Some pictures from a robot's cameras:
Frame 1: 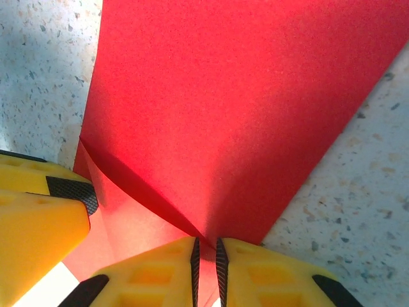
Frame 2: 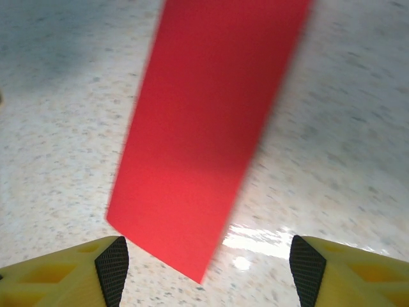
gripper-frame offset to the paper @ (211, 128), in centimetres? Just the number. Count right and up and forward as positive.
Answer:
0.2, 1.5, 8.9
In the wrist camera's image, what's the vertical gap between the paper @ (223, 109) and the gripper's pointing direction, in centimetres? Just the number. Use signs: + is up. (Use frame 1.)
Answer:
5.0
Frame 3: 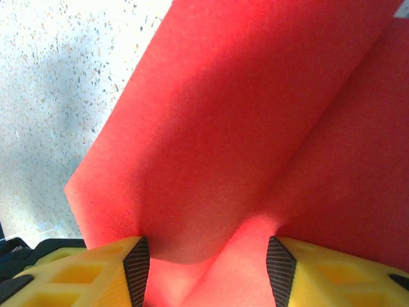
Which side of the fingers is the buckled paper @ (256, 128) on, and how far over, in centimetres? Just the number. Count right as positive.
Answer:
1.4
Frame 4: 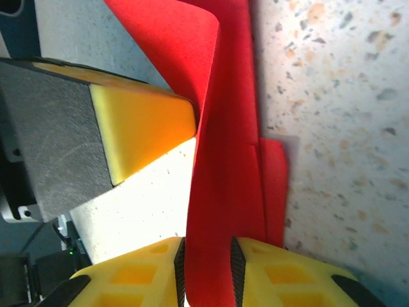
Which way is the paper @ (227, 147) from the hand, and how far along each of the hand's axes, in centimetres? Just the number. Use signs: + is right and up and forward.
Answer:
0.6, 3.5, 1.4
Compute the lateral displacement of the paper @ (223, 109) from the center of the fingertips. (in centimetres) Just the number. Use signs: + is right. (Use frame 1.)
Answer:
0.5
